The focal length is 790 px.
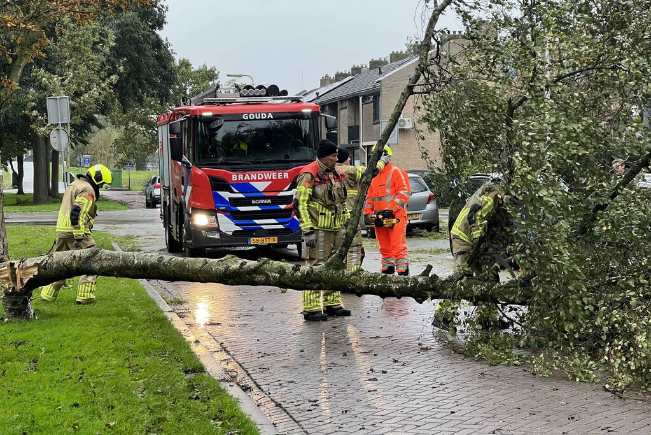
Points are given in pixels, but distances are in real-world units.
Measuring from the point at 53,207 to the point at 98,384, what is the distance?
2721 cm

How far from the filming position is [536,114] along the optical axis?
5.66 m

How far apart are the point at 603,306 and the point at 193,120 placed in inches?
336

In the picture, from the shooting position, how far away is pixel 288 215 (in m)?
13.2

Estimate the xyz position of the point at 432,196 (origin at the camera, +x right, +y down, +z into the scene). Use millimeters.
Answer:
(2514, -494, 18469)

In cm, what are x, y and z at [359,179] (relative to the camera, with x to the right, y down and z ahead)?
(41, -45, 935)

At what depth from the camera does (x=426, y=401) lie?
576cm

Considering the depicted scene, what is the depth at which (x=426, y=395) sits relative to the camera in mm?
5898

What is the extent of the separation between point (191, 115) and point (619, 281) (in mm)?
8632

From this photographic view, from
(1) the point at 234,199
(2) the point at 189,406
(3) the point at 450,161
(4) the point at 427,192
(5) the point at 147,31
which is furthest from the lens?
(5) the point at 147,31

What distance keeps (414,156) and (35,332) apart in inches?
1464

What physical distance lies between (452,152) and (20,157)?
42.9 m

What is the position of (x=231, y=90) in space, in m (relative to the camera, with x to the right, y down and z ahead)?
(-1.74, -2.36, 14.59)

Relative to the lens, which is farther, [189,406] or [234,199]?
[234,199]

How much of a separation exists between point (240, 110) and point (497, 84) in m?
7.53

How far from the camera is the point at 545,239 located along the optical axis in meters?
5.59

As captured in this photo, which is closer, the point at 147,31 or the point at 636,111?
the point at 636,111

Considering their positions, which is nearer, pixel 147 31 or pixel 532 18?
pixel 532 18

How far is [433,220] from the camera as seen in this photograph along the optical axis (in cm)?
1862

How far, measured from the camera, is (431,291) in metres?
6.55

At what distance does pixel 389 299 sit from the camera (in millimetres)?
10047

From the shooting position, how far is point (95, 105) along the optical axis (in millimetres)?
32781

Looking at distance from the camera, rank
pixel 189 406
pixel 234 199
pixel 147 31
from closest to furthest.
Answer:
pixel 189 406 < pixel 234 199 < pixel 147 31
